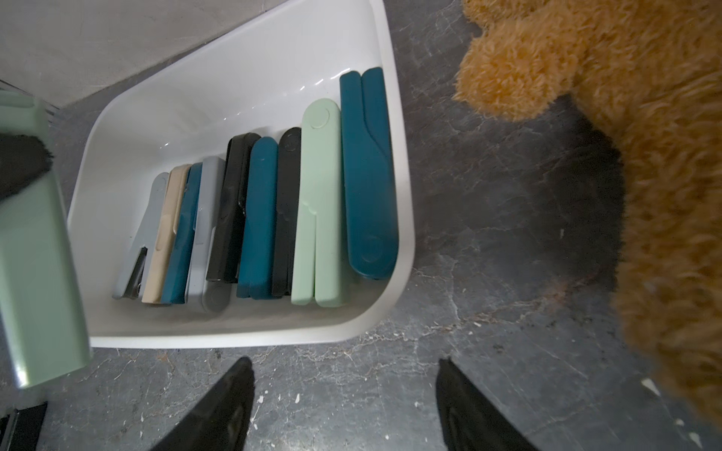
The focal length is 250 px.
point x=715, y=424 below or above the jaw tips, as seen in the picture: below
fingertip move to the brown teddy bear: 0.136 meters to the right, 0.102 meters up, 0.082 meters forward
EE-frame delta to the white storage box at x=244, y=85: 0.110 meters to the left, 0.092 meters up, 0.234 meters forward
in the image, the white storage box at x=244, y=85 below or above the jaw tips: above
